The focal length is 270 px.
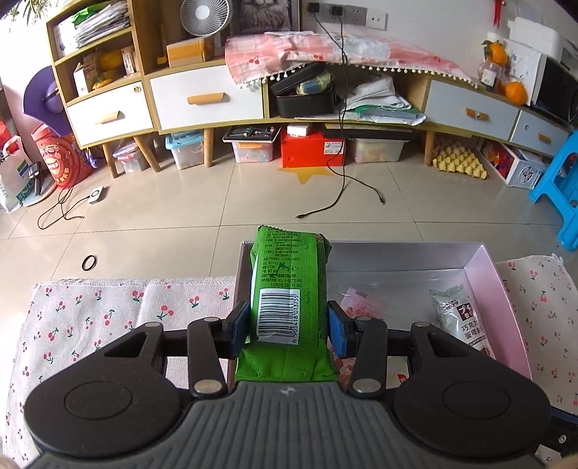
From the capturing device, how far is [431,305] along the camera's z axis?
0.232 metres

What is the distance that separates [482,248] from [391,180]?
719 mm

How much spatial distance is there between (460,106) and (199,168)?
3.263ft

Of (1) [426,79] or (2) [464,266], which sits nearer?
(2) [464,266]

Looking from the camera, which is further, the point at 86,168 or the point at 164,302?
the point at 86,168

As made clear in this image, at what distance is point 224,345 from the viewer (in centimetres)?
9.6

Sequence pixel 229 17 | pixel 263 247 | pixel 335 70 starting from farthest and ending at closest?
pixel 335 70
pixel 229 17
pixel 263 247

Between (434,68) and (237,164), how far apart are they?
0.789m

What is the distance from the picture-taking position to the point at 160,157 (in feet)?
3.216

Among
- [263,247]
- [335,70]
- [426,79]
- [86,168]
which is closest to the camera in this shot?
[263,247]

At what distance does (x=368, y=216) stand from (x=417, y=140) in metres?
0.532

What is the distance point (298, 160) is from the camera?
0.906m

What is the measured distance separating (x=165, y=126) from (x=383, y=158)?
80.2 centimetres

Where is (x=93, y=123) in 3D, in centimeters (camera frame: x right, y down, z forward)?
(-70.7, -44.7, 72.2)

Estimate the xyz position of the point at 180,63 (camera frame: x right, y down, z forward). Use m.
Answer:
(-0.321, -0.549, 0.630)

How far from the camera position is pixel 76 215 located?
818mm

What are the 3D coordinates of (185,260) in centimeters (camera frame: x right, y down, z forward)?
(-27.3, 4.1, 69.1)

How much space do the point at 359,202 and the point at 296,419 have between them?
814 millimetres

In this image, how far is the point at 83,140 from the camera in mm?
767

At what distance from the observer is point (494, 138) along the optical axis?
79.0 cm

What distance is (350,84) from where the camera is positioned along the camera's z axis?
793 millimetres

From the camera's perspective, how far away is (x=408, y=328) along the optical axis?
0.218 meters
